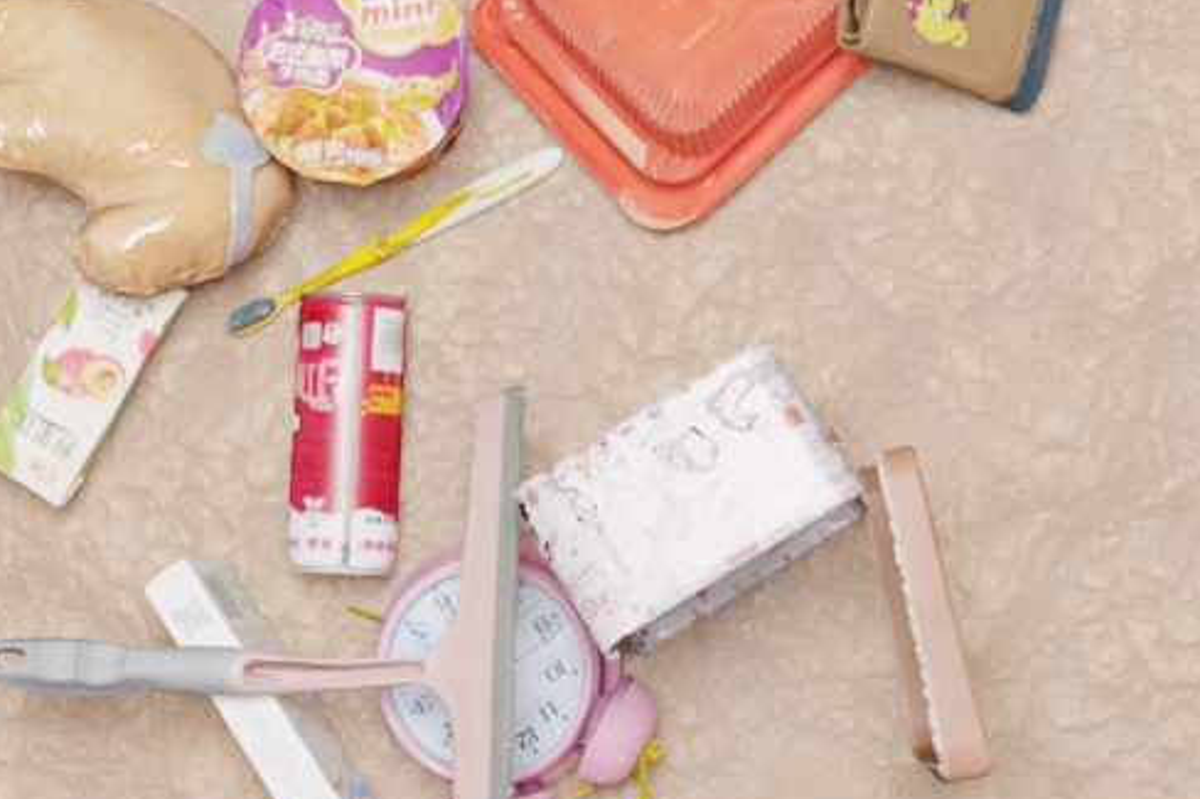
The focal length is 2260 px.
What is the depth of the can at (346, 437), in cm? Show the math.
Edge pixels: (352, 294), (341, 576)
Physical span ≈ 13.6 cm
Span in pixels = √((352 − 341)² + (576 − 294)²) = 282 px
Depth = focal length × physical span / span in pixels = 2260 × 13.6 / 282 = 109.0 cm
